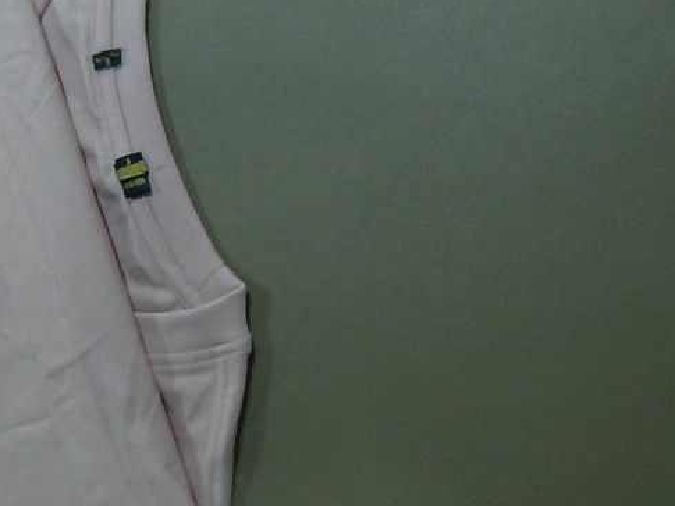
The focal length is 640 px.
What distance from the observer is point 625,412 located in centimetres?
21.3

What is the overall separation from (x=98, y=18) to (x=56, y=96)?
3.6cm

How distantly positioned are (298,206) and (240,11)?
0.081 m

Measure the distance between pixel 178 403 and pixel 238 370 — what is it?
29mm

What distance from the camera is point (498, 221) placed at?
225mm

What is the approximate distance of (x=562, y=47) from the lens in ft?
0.733

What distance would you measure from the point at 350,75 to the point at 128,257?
0.369ft

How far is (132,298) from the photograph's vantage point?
0.843ft

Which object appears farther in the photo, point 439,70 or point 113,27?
point 113,27

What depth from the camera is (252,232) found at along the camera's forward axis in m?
0.247

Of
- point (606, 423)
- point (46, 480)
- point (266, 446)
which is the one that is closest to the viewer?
point (606, 423)

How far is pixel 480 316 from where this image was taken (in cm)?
22.5

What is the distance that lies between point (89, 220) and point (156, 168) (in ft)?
0.114

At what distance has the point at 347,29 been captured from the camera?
0.242m

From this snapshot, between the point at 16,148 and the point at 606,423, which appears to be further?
the point at 16,148

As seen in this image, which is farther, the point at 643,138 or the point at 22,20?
the point at 22,20

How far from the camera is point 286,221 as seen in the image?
0.800 feet

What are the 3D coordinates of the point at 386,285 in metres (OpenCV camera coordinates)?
(0.018, 0.012, 0.233)

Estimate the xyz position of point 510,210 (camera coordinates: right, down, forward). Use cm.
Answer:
(6.0, -1.5, 22.5)

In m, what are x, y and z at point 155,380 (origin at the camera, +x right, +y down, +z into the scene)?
(-0.072, 0.050, 0.253)

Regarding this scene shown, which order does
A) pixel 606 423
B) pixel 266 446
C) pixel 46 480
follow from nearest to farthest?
1. pixel 606 423
2. pixel 266 446
3. pixel 46 480

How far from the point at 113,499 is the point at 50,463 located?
3.2cm

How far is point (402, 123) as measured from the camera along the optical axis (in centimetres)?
23.5
